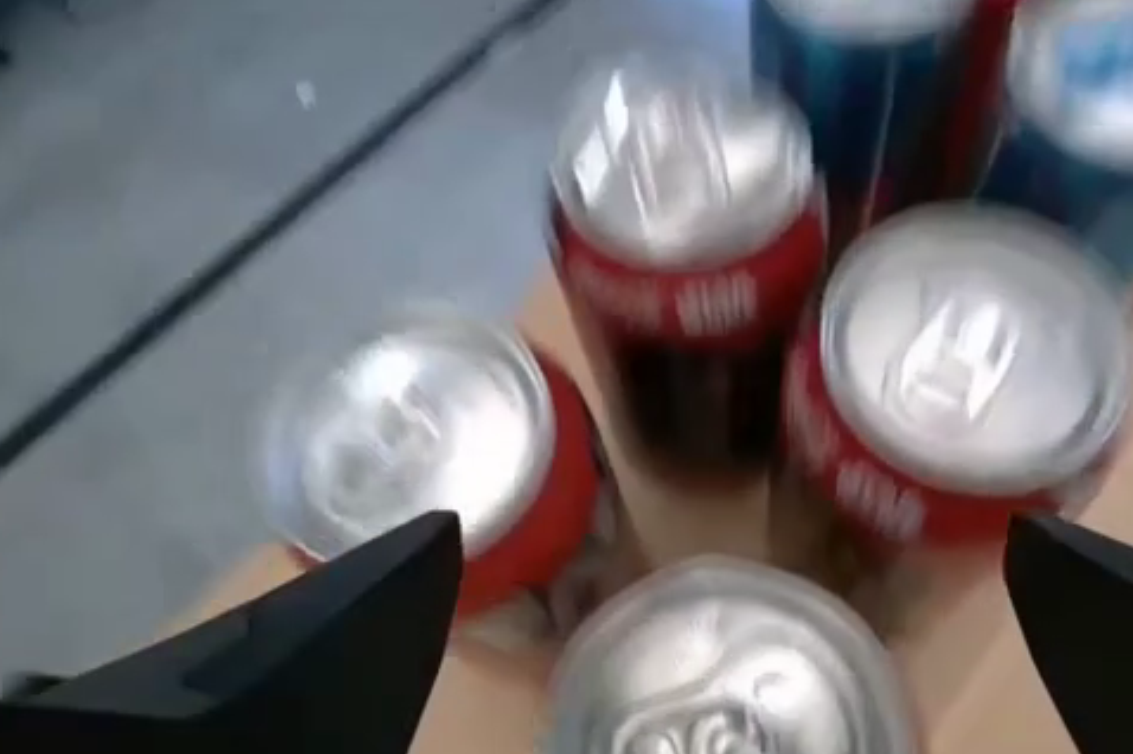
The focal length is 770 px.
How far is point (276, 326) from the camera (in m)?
1.52
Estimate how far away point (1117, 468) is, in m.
0.39
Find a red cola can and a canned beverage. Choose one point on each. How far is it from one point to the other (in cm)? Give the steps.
Red cola can: at (961, 354), depth ≈ 12.8 cm
Canned beverage: at (686, 188), depth ≈ 14.8 cm
Gap in the image plane ≈ 5.6 cm
Depth gap = 14.8 - 12.8 = 2.0 cm
Distance = sqrt(gap in the image plane^2 + depth gap^2) = sqrt(5.6^2 + 2.0^2) = 5.9 cm
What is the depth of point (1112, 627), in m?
0.08
